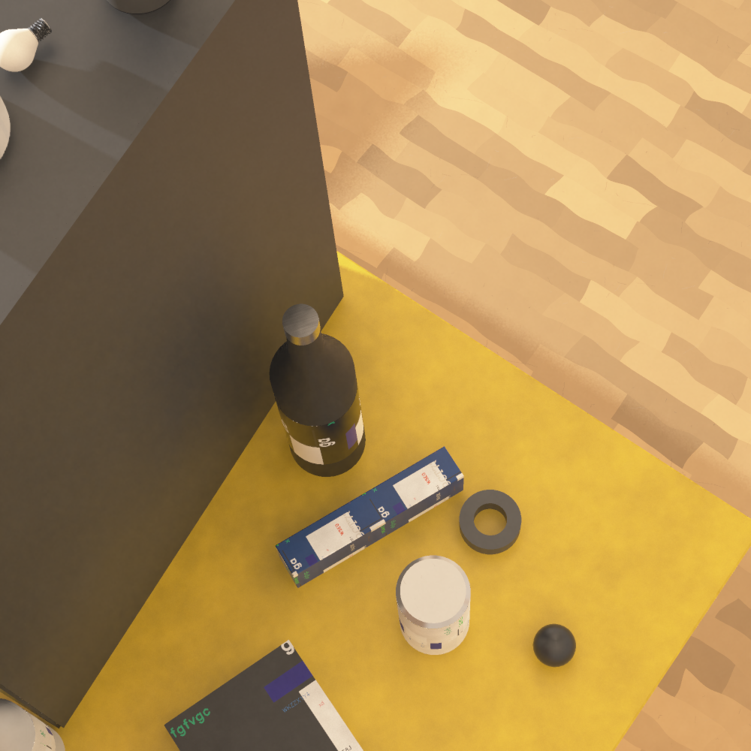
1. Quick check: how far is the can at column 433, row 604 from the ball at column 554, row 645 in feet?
0.5
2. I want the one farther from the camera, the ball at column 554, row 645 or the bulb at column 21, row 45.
ball
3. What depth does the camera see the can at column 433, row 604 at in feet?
4.6
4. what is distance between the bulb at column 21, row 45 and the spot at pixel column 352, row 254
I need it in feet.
4.9
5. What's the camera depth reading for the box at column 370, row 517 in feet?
4.9
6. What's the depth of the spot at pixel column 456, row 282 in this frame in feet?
8.1
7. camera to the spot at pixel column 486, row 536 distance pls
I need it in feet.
5.0
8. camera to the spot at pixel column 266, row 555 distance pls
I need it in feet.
5.1
